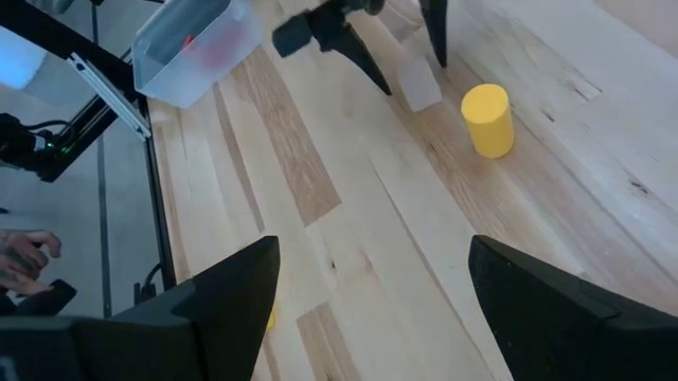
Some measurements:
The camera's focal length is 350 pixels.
With respect to the gripper, is the small yellow wooden cylinder at (485,107) located on the left or on the right?
Answer:
To center on the small yellow wooden cylinder at (485,107), the arm must translate right.
Distance the end effector must still advance to draw even with the small yellow wooden cylinder at (485,107), in cm?
Answer:
Only counting the approach direction, the small yellow wooden cylinder at (485,107) is forward of the fingertip plane by 13.7 centimeters.
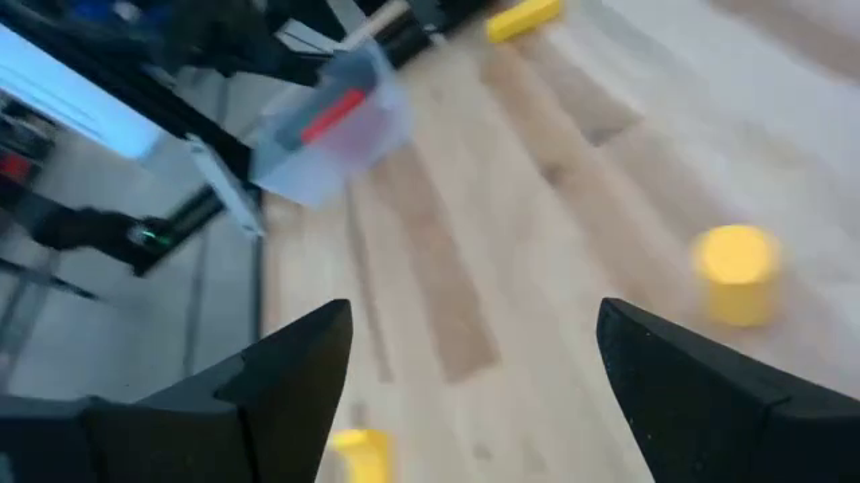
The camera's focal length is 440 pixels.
With respect to the gripper, is the yellow block at (735,252) located on the left or on the right?
Answer:
To center on the yellow block at (735,252), the arm must translate right.
Distance the end effector must still advance to draw even with the yellow block at (735,252), in cm?
Answer:
Only counting the approach direction, the yellow block at (735,252) is forward of the fingertip plane by 8.5 centimeters.
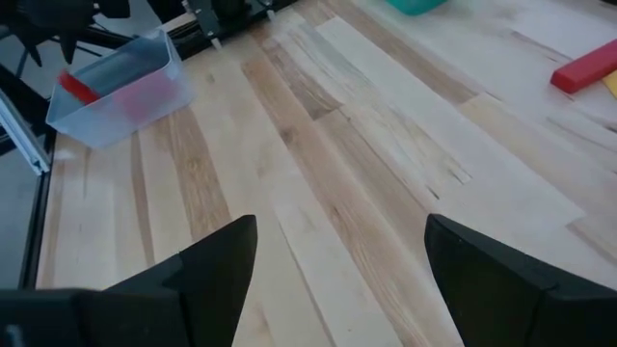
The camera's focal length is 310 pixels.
With respect to the gripper, is the red block at (594,66) located on the left or on the right?
Answer:
To center on the red block at (594,66), the arm must translate right.
Distance the end effector must still advance to draw even with the red block at (594,66), in cm?
Answer:
Only counting the approach direction, the red block at (594,66) is forward of the fingertip plane by 22.1 centimeters.
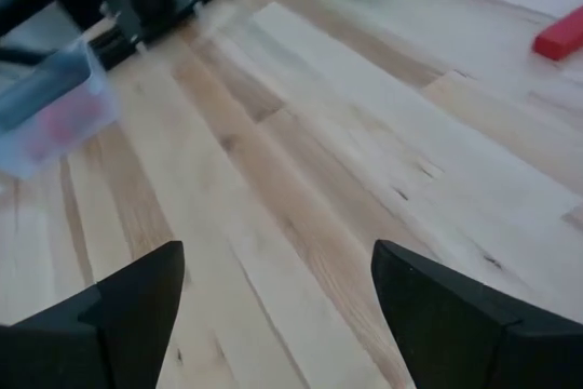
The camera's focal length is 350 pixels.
With respect to the gripper, is the red block located on the left or on the right?
Answer:
To center on the red block, the arm must translate right.
Distance the end effector must still advance to draw even with the red block, in cm?
Answer:
Only counting the approach direction, the red block is forward of the fingertip plane by 21.1 centimeters.
